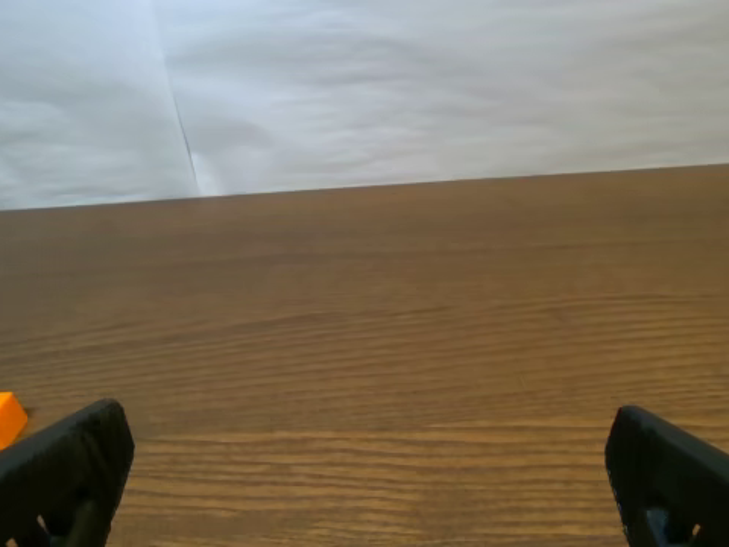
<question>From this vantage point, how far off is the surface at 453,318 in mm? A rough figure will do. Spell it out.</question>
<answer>Four hundred one millimetres.</answer>
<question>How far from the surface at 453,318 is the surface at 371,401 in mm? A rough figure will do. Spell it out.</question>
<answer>One hundred nine millimetres.</answer>
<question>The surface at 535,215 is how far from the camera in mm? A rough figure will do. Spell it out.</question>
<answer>Five hundred forty-two millimetres.</answer>
